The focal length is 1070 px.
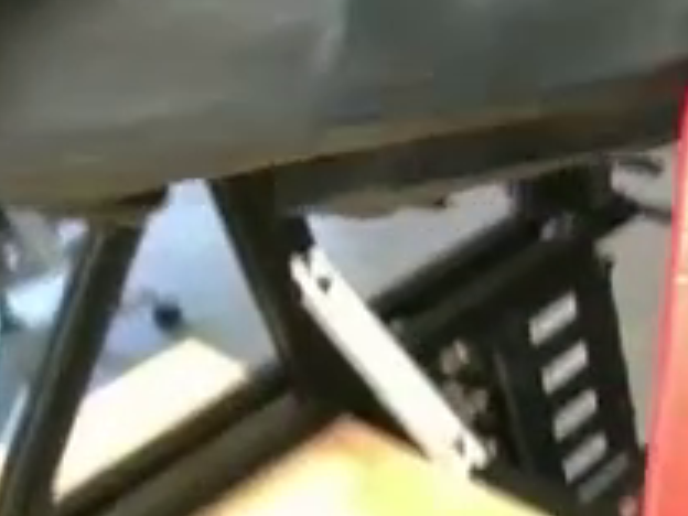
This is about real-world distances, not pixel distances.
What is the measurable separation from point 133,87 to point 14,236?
248.4 centimetres

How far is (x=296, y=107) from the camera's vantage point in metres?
0.110

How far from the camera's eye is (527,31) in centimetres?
10.4

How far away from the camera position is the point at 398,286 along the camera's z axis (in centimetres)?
72.9

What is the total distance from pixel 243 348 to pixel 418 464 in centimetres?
16.1

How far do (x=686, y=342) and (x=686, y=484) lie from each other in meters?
0.013

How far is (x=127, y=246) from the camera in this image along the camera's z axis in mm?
571

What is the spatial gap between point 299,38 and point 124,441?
57.6 cm

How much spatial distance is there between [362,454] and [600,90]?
0.546 metres

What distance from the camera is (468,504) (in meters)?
0.561

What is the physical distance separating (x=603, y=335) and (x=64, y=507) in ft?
1.233

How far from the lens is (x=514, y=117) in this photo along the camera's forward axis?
10.5 cm

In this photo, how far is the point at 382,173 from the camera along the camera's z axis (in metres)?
0.161

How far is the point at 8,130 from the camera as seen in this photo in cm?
12.0

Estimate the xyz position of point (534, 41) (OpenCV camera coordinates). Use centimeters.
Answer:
(1.8, -2.1, 10.3)

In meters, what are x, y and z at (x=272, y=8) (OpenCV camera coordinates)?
(-0.006, -0.024, 0.113)

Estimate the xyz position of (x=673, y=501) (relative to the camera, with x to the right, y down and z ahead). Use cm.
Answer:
(2.9, 2.1, 8.9)

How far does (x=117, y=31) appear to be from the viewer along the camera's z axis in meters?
0.119
